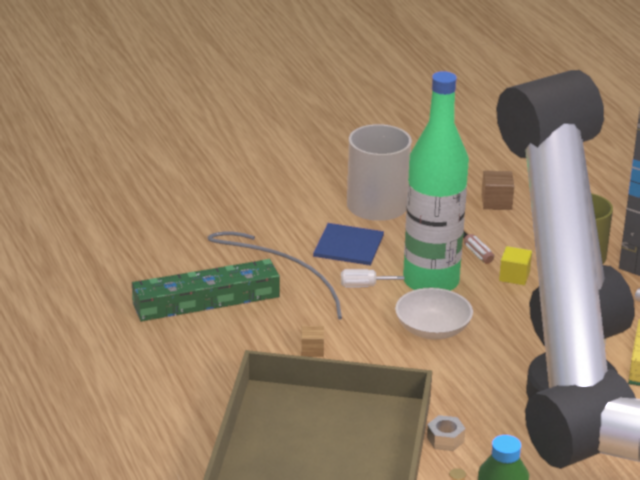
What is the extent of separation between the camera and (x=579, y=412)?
1.86m

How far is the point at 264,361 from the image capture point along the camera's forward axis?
2145 mm

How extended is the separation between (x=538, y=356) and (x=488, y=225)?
359 mm

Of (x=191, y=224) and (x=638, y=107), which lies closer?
(x=191, y=224)

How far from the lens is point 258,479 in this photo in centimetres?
200.7

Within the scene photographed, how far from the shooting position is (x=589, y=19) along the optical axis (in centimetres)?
305.3

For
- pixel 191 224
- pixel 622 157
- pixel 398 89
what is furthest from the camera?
pixel 398 89

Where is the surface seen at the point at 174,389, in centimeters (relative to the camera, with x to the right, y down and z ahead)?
(-17.6, 18.1, 214.9)

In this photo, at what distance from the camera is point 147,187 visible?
2.55 metres

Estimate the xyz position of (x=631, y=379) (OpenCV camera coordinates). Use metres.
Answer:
(0.381, 0.171, 2.170)

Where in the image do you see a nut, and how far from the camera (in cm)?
[446,433], 205.6 cm

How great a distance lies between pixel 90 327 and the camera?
2.25m

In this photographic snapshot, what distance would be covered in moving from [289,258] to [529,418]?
0.57 metres

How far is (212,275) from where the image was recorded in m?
2.30

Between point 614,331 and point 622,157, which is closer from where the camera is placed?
point 614,331

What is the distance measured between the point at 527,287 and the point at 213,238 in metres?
0.43

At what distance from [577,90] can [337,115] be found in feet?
2.56

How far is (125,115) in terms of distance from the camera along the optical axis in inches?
107.44
